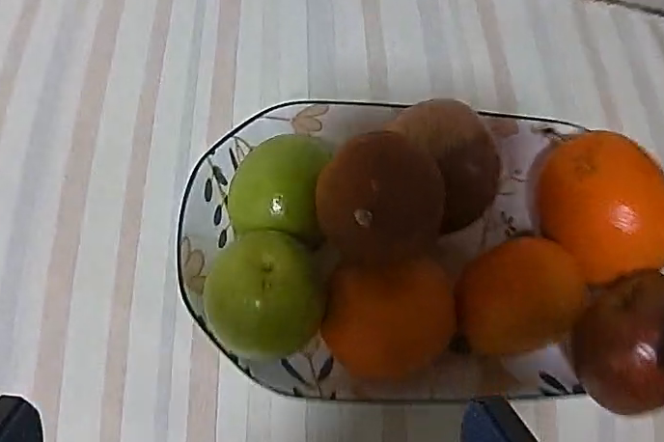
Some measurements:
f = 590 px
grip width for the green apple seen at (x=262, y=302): 48 mm
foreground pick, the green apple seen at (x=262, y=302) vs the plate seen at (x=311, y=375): the green apple
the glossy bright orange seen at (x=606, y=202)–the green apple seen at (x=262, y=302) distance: 168 mm
